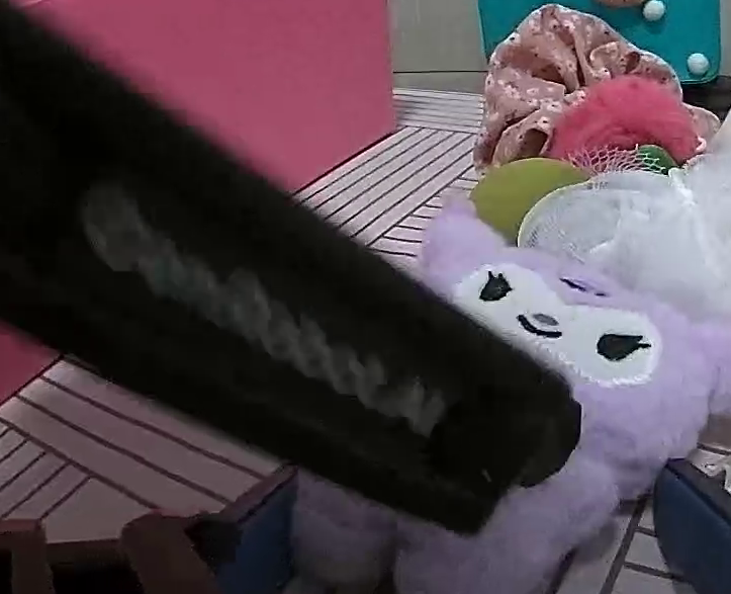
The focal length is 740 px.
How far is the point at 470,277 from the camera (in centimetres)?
14.9

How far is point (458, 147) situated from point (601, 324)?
0.232 m

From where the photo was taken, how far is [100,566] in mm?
84

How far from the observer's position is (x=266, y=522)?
0.388 ft

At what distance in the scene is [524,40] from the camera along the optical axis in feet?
0.940

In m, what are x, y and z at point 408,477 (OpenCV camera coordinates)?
(0.004, 0.018, 0.073)

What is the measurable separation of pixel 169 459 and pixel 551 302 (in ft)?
0.336

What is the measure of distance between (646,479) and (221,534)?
0.267ft

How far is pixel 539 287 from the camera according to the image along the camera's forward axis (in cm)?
14.8

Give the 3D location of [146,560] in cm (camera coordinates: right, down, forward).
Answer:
(-2.7, 3.0, 8.3)

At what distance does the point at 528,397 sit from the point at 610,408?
67 mm

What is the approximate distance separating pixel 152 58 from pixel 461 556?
0.189m

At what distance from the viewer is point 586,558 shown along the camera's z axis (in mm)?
142

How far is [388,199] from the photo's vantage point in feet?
1.034

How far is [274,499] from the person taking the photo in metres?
0.124

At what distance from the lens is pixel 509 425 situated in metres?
0.075

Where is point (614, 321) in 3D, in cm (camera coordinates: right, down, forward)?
(5.0, 0.5, 14.6)

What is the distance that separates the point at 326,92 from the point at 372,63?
0.135ft
